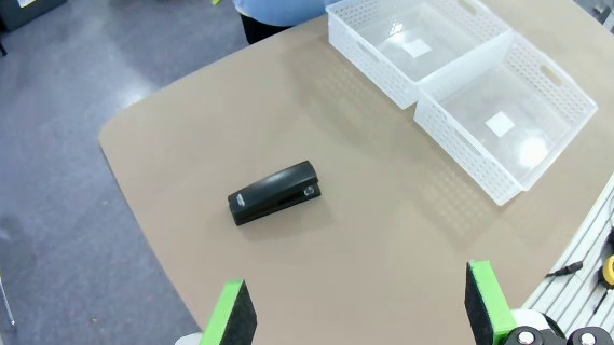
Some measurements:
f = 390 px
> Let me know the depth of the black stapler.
0.479 metres
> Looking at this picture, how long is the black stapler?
0.115 metres
